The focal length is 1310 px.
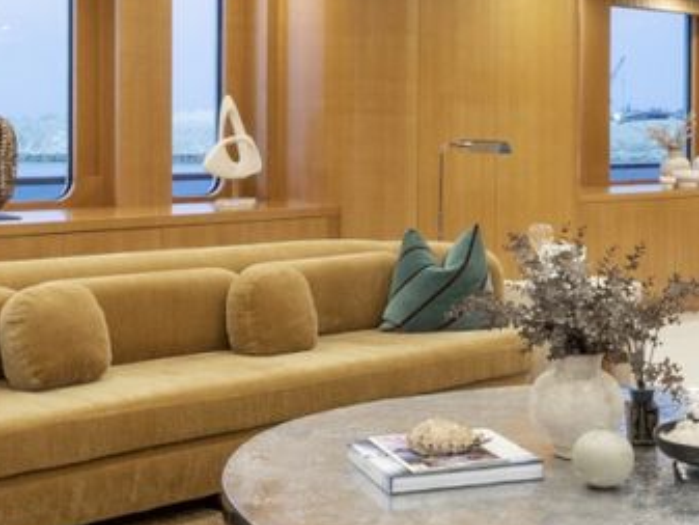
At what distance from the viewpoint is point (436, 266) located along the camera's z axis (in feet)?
18.3

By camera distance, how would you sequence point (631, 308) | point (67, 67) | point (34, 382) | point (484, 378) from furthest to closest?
point (67, 67) > point (484, 378) > point (34, 382) > point (631, 308)

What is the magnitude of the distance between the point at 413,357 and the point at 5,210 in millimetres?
2790

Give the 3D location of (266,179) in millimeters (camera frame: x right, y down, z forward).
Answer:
(-486, -500, 7927)

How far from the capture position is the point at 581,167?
987cm

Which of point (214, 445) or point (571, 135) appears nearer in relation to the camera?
point (214, 445)

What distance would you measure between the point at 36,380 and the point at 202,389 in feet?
1.72

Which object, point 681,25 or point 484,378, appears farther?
point 681,25

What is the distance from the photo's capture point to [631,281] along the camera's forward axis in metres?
3.31

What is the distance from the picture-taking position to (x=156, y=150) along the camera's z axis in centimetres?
731

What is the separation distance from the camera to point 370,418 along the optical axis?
384 cm

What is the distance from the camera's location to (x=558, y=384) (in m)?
3.28

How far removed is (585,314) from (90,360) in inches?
75.3

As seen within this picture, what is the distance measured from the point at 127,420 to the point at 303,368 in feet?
2.40

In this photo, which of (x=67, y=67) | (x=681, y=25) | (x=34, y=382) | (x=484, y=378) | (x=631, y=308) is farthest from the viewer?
(x=681, y=25)

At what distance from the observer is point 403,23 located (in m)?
7.40

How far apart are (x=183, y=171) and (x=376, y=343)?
295 cm

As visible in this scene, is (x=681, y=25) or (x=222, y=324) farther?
(x=681, y=25)

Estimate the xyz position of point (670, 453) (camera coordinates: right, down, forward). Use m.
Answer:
(0.78, 0.46, 3.12)

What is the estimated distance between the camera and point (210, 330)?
5.07 meters

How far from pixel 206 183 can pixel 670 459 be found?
507 cm

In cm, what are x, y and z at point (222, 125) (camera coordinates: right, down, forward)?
(-71, -79, 760)

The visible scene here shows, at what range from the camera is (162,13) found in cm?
728
